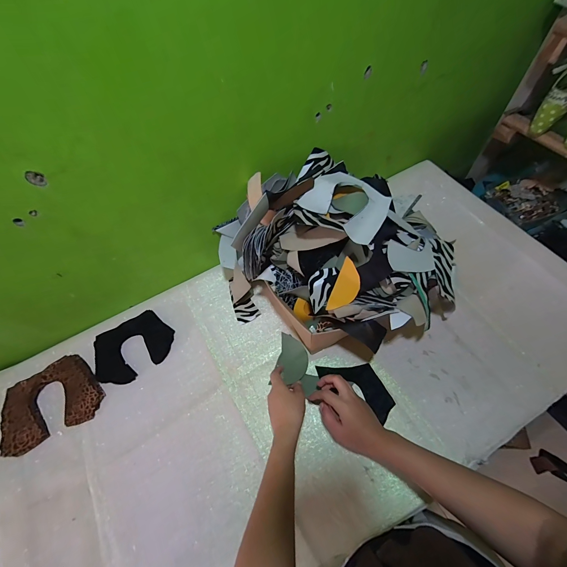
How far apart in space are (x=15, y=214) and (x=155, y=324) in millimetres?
305

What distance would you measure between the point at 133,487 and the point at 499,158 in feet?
4.103

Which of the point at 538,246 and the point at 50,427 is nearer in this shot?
the point at 50,427

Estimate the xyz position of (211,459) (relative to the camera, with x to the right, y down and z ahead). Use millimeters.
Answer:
(-127, 312, 500)

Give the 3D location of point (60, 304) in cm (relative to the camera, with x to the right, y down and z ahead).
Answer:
(-43.1, 4.1, 54.5)

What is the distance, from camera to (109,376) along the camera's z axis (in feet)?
1.887

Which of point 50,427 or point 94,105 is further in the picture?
point 50,427

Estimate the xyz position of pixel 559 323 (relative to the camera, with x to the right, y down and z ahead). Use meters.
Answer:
(0.553, 0.081, 0.566)

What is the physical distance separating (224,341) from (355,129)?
533 mm

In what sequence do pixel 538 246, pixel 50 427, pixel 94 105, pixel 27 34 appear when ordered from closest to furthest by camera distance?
1. pixel 27 34
2. pixel 94 105
3. pixel 50 427
4. pixel 538 246

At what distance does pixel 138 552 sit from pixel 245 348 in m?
0.353

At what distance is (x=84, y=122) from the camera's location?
1.217 ft

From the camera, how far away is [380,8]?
0.455m

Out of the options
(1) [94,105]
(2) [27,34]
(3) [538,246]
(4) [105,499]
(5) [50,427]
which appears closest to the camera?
(2) [27,34]

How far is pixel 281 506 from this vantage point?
34.3 cm

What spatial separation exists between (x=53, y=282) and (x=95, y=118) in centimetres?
30.1

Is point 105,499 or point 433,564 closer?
point 433,564

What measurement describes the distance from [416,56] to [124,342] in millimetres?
826

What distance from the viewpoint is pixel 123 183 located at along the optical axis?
455 mm

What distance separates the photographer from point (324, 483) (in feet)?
1.543

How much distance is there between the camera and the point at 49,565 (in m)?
0.434

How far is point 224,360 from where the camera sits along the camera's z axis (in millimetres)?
582

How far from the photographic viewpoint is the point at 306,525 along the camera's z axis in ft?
1.458
